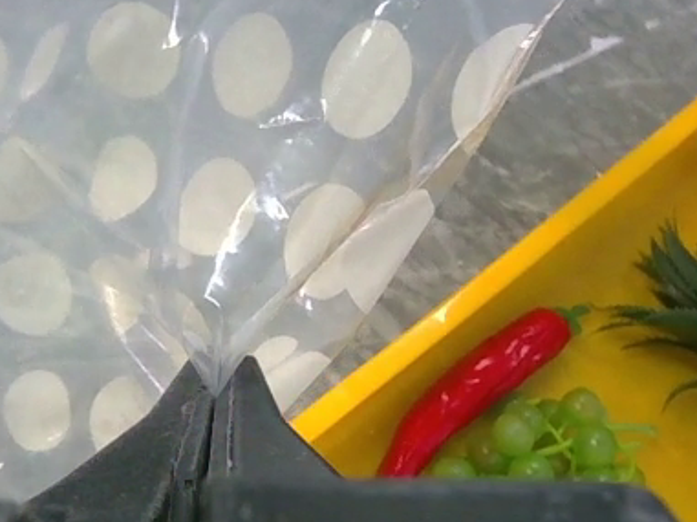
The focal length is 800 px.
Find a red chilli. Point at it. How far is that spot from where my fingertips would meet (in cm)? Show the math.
Where the fingertips would meet: at (225, 373), depth ≈ 14.9 cm
Red chilli: at (529, 341), depth ≈ 37.1 cm
Ahead = object depth - fingertip depth = 37.1 - 14.9 = 22.2 cm
Right of the fingertips ≈ 13.4 cm
Down from the fingertips ≈ 1.3 cm
Total distance = √(ahead² + right² + down²) = √(22.2² + 13.4² + 1.3²) = 26.0 cm
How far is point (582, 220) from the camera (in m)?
0.36
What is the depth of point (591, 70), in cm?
46.9
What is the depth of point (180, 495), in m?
0.08
